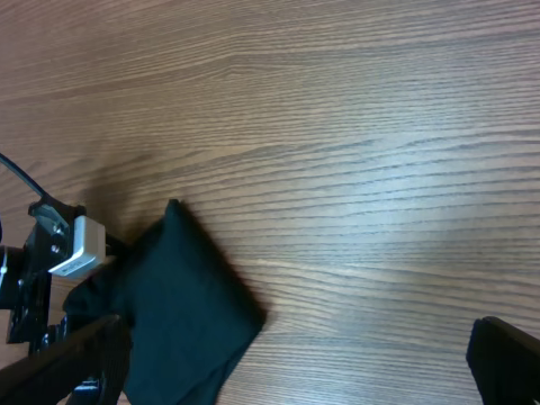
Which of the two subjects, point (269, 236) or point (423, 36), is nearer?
point (423, 36)

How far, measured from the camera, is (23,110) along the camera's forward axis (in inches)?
21.13

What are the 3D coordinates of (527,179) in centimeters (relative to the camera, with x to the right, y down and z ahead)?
(21.7, -2.0, 29.0)

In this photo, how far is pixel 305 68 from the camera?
0.370 metres

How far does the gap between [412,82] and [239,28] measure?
0.197 metres

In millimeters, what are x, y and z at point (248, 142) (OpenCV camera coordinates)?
(-23, -65, 395)

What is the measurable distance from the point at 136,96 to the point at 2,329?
1.291 ft

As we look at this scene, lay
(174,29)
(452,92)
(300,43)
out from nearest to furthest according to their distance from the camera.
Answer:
(452,92)
(300,43)
(174,29)

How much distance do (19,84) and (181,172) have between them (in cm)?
30.4

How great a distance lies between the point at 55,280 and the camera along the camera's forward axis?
511 millimetres

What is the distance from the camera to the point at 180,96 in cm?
43.1

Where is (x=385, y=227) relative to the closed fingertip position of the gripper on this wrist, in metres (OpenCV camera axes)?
(0.102, -0.011, 0.243)

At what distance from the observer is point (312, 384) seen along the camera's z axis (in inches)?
14.41

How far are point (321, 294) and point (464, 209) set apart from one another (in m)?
0.157

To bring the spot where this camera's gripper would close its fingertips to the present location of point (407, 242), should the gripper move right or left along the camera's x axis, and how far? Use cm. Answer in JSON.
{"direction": "right", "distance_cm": 12.0}

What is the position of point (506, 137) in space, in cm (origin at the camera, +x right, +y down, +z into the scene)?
(20.4, -5.6, 29.6)

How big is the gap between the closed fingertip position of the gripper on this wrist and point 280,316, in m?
0.297

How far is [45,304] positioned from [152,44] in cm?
30.6

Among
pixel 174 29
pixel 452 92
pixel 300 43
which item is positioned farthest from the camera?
pixel 174 29

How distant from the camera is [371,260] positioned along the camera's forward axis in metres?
0.342

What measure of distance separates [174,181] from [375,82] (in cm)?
24.6

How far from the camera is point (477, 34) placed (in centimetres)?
30.6

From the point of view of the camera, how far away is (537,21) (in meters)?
0.287

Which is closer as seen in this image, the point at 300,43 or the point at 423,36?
the point at 423,36

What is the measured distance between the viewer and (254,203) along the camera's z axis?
0.392 meters

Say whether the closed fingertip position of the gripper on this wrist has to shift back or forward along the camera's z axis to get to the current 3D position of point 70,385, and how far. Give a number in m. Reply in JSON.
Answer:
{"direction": "back", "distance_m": 0.020}
